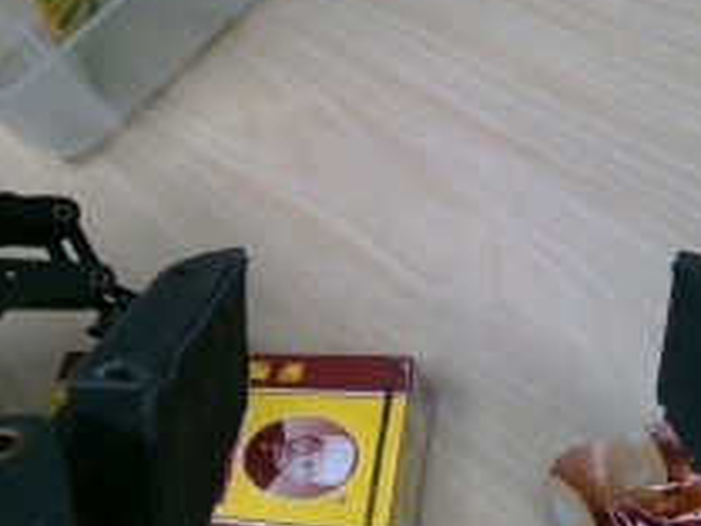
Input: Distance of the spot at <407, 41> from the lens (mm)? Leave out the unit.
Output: 299
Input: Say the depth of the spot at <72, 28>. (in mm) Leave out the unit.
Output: 311
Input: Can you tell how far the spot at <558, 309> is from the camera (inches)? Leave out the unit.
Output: 8.4
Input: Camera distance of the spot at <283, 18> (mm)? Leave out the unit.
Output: 336
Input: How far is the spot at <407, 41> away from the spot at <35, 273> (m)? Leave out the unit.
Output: 0.172
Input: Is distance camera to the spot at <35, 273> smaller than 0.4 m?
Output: yes
